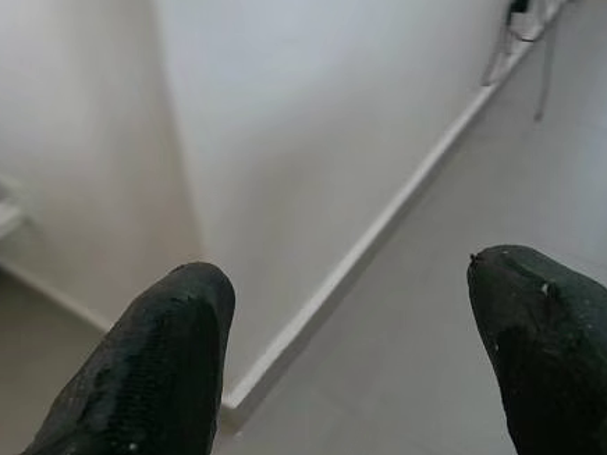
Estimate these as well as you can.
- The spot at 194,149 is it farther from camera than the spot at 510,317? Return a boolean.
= true
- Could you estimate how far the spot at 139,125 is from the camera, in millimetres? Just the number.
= 564
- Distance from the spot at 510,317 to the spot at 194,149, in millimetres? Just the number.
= 506
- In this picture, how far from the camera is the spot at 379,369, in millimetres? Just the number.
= 934
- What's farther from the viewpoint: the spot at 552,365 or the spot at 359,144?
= spot at 359,144
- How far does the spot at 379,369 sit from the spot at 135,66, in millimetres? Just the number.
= 633
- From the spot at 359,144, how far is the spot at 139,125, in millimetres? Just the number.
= 406
